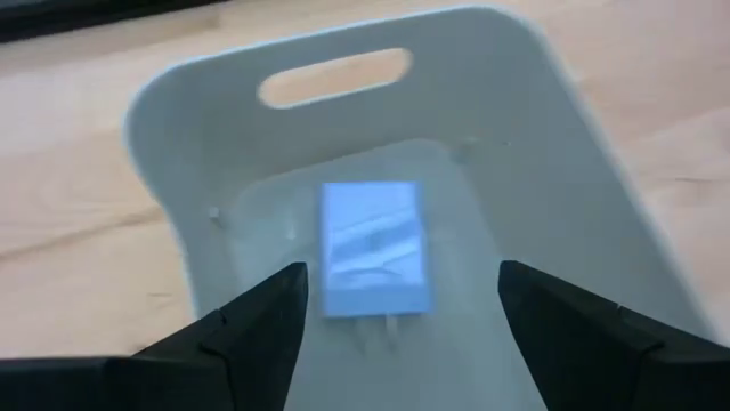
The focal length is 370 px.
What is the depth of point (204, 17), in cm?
21.4
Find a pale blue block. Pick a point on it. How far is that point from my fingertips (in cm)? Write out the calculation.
Where the fingertips would meet: pixel (402, 274), depth ≈ 11.0 cm
Pale blue block: pixel (374, 249), depth ≈ 15.1 cm
Forward = object depth − fingertip depth = 15.1 − 11.0 = 4.1 cm
Right of the fingertips ≈ -0.7 cm
Down from the fingertips ≈ -0.3 cm
Distance = √(forward² + right² + down²) = √(4.1² + (-0.7)² + (-0.3)²) = 4.2 cm
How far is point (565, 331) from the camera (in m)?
0.076
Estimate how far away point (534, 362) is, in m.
0.089
